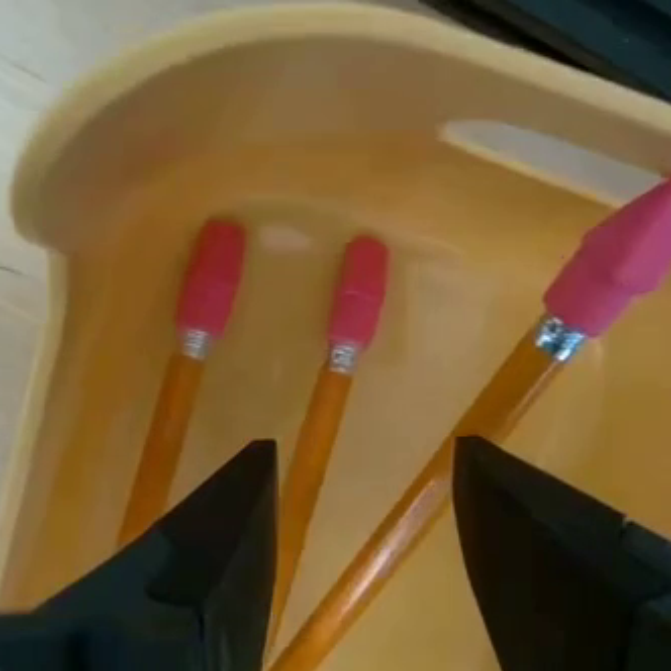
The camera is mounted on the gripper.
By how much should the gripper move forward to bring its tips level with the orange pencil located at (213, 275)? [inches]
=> About 1.6 in, forward only.
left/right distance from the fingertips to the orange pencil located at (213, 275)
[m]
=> I'd say 0.030 m left.
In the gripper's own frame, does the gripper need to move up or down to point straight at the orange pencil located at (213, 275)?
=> It's up.
